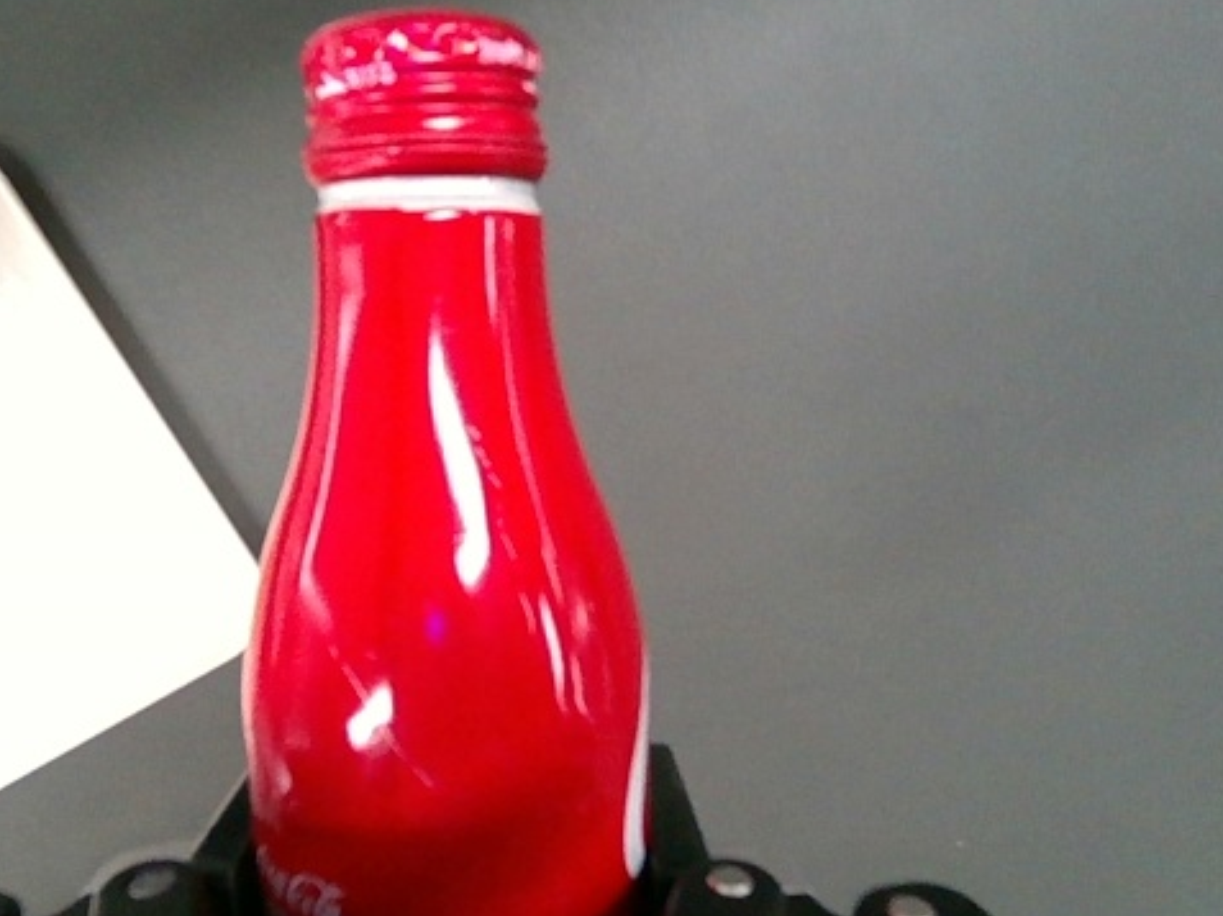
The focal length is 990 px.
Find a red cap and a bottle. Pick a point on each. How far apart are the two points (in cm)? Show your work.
Red cap: at (411, 91), depth ≈ 10.1 cm
Bottle: at (444, 668), depth ≈ 10.2 cm
Gap in the image plane ≈ 5.9 cm
Depth gap = 10.2 - 10.1 = 0.1 cm
Distance = √(gap in the image plane² + depth gap²) = √(5.9² + 0.1²) = 5.9 cm
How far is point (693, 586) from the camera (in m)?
0.481
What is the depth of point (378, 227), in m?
0.103
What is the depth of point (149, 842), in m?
0.490
